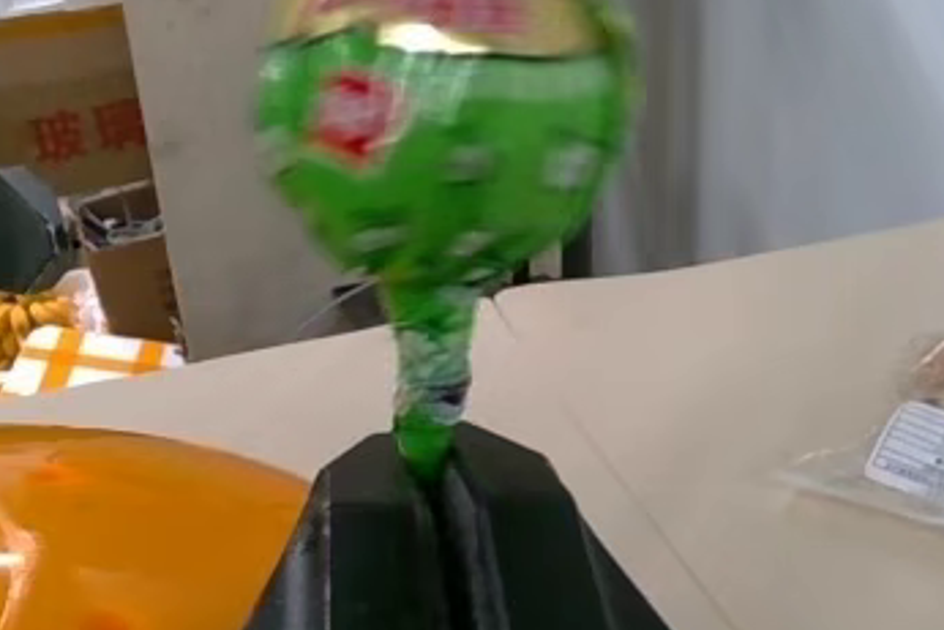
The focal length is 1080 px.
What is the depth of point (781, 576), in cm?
43.2
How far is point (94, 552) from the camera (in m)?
0.110
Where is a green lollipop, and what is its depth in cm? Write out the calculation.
Pixel: (448, 66)
Endpoints: (263, 82), (545, 247)
Apparent size = sqrt((545 - 263)^2 + (247 - 82)^2) = 327 px
True size ≈ 2.8 cm
Depth = focal length * true size / apparent size = 1080 * 2.8 / 327 = 9.2 cm
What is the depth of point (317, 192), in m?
0.088
